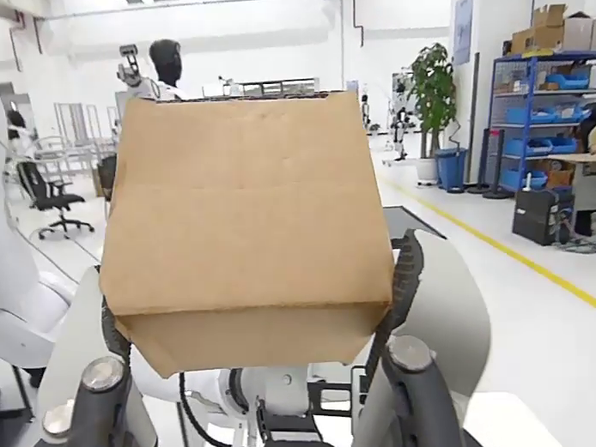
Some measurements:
[request] the carton how wide
(A) 7.6 cm
(B) 3.9 cm
(C) 5.4 cm
[reply] (A) 7.6 cm
[request] How far off is the carton from whoever took this picture?
(A) 11.4 cm
(B) 6.0 cm
[reply] (A) 11.4 cm
